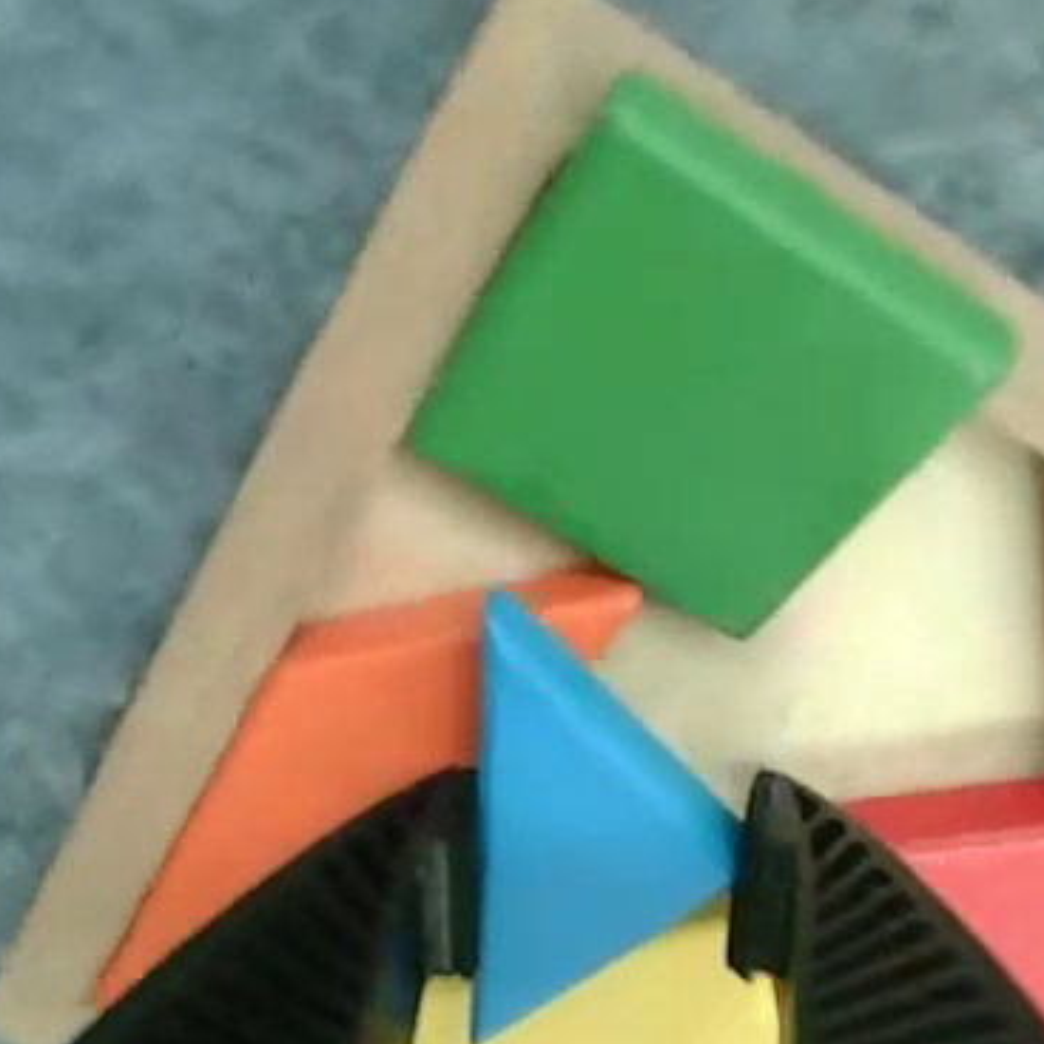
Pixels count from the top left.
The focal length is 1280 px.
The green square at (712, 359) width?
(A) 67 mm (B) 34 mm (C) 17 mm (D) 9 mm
(B)
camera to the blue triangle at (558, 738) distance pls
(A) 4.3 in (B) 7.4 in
(A)
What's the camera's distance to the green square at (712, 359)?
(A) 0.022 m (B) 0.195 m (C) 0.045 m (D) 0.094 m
(D)
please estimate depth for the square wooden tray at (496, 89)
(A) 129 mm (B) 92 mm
(B)
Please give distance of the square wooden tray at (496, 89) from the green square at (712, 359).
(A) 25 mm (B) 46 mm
(A)
